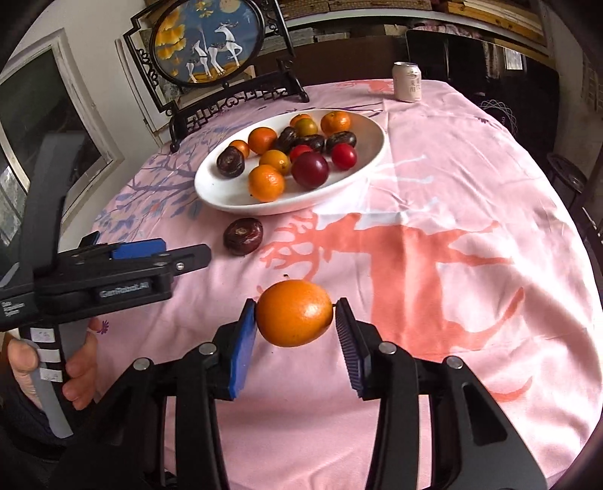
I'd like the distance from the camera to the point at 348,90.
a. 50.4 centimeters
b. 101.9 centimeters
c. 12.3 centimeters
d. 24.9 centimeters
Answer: a
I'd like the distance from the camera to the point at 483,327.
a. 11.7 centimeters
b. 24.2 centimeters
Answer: a
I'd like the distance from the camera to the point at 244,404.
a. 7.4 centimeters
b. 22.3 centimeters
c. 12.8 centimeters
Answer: c
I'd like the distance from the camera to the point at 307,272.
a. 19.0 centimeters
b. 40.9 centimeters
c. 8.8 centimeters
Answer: a
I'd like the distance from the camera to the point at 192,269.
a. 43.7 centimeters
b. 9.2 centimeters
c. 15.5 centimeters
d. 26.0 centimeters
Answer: c
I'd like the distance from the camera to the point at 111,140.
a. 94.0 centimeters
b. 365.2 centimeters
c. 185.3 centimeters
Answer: a
